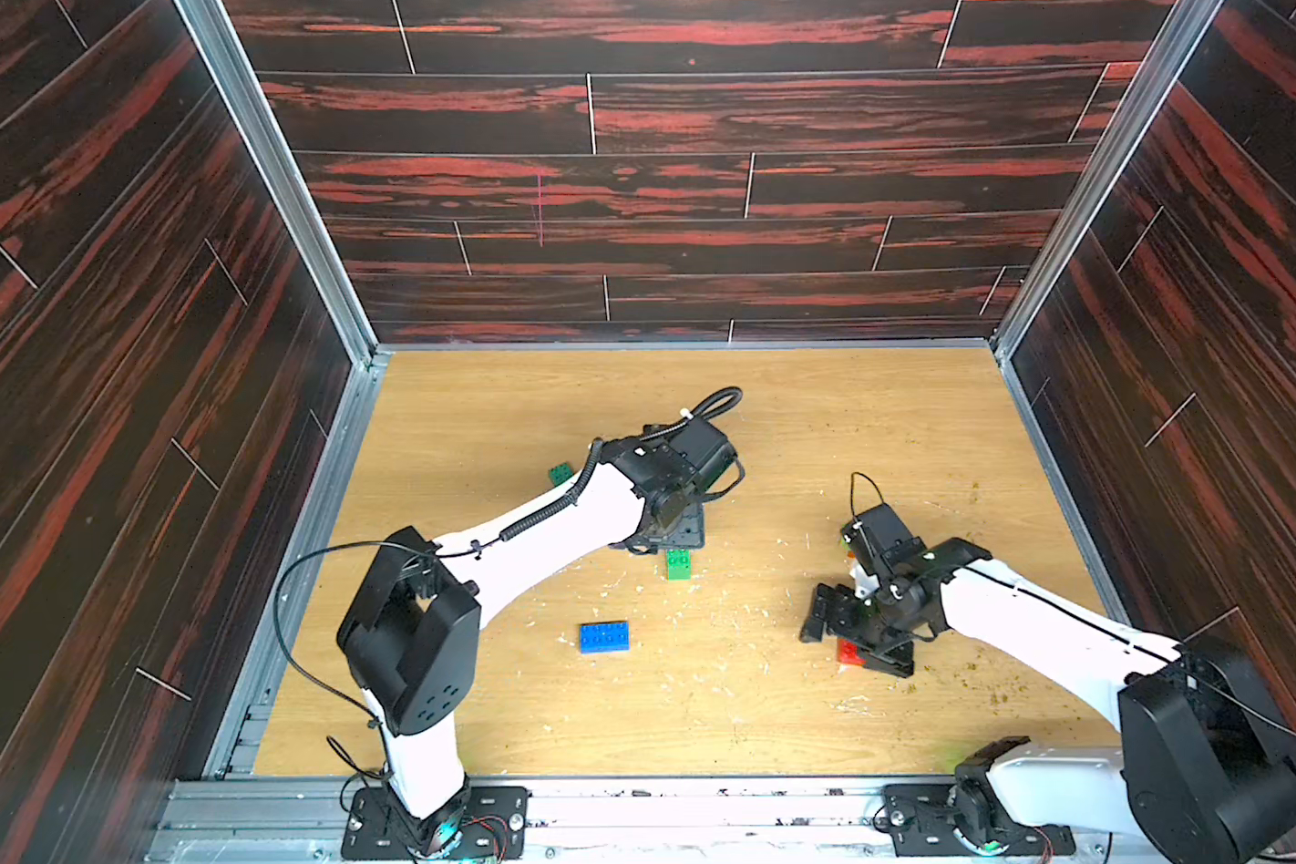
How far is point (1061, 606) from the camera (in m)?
0.53
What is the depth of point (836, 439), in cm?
109.6
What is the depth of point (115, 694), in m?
0.69
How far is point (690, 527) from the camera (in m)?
0.78
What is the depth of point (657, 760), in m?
0.80
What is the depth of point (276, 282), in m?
1.00
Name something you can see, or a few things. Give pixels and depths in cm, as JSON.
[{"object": "blue 2x4 lego brick", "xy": [609, 637], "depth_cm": 86.9}]
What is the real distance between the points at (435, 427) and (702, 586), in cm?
52.0
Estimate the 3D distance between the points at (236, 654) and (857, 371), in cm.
104.5
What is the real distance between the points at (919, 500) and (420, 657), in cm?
79.7
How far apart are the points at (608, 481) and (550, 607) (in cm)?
40.4
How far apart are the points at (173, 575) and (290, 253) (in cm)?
50.3
